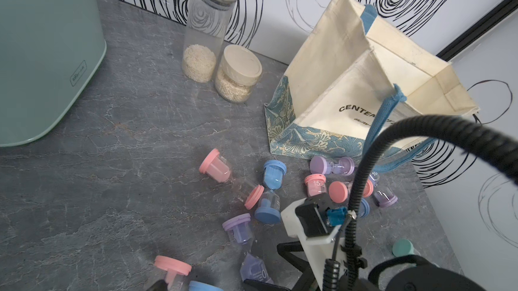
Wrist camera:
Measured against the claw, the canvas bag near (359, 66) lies right.
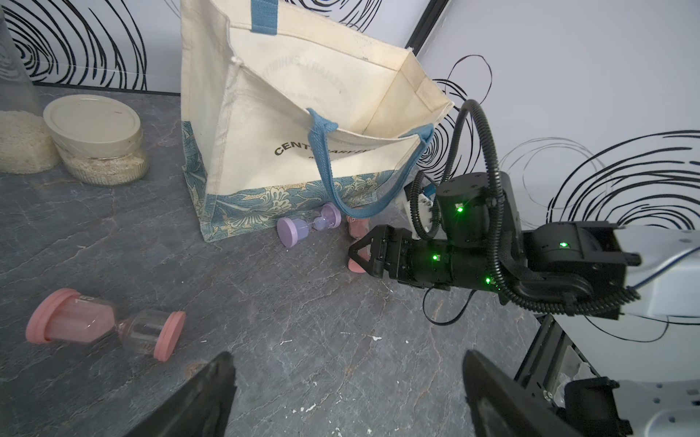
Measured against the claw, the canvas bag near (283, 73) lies left.
